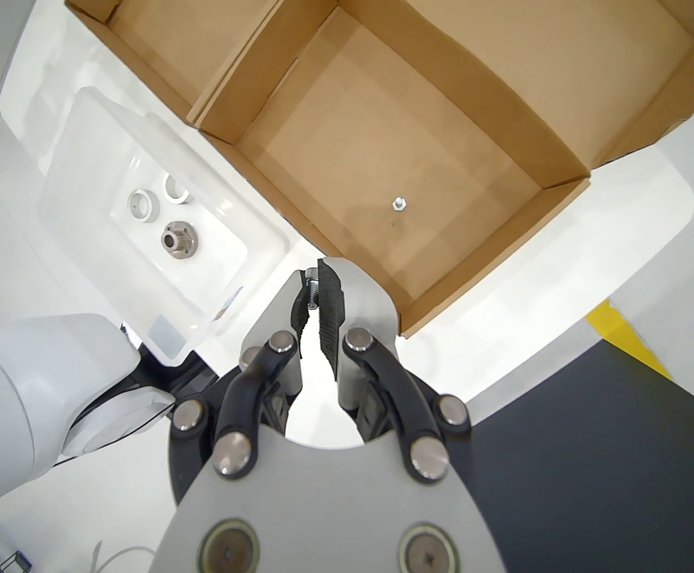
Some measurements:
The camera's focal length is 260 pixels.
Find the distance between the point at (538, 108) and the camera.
It's roughly 19.9 cm from the lens.
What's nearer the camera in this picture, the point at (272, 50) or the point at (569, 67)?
Closer: the point at (569, 67)
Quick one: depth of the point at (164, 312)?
Around 37.7 cm.
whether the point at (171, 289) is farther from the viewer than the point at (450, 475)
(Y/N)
Y.
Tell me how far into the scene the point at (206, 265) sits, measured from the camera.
That's 38.4 cm.
